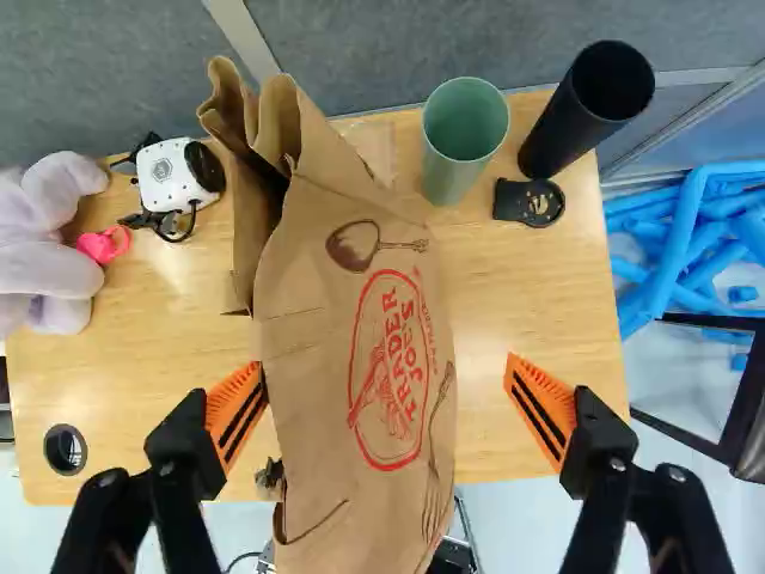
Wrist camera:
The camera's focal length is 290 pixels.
Suppose the fingers open to 4 centimeters. Is the black cup at pixel 606,86 narrow enough to slip between them? Return a boolean.
false
For the green cup at pixel 466,116 to reach the location of the black cup at pixel 606,86, what distances along the camera's left/right, up/down and forward/back are needed? Round it.
right 16 centimeters; up 3 centimeters; back 1 centimeter
In the frame, is the black cup at pixel 606,86 to the right or to the left of the bag at pixel 354,349?
right
